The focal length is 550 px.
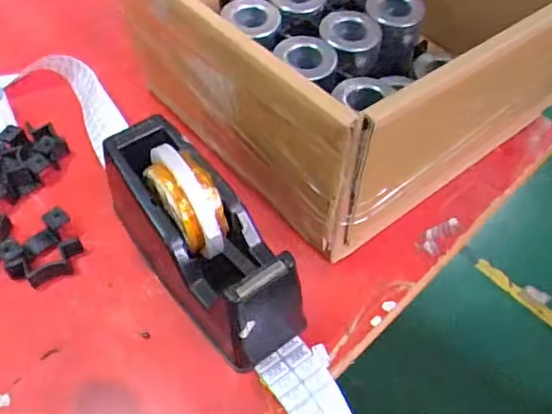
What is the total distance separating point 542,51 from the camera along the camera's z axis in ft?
1.420

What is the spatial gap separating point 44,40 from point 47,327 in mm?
387

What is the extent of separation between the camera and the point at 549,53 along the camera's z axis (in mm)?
444

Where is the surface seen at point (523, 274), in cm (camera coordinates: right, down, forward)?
(68.0, 18.4, 152.0)

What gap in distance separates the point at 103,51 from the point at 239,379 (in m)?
0.431

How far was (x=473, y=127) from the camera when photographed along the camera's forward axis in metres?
0.454

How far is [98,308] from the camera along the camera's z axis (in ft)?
1.509

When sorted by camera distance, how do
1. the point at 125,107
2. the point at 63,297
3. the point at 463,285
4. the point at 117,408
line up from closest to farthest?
the point at 117,408 → the point at 63,297 → the point at 125,107 → the point at 463,285

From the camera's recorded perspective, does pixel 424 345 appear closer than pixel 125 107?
No

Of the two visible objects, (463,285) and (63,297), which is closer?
(63,297)

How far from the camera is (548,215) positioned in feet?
4.304

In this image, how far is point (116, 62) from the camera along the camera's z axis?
0.644 m

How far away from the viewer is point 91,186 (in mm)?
534

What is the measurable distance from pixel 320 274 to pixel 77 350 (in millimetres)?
206

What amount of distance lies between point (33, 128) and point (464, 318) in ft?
4.001

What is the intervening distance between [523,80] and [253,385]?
0.325 metres

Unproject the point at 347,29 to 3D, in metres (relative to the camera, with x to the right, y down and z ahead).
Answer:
(0.070, -0.174, 0.542)

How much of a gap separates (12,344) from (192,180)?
0.670 ft

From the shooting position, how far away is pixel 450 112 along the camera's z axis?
0.416 metres

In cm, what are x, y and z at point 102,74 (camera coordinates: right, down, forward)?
(-19.9, -15.2, 63.6)

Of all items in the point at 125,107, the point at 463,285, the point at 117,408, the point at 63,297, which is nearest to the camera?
the point at 117,408

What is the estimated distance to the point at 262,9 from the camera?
21.84 inches
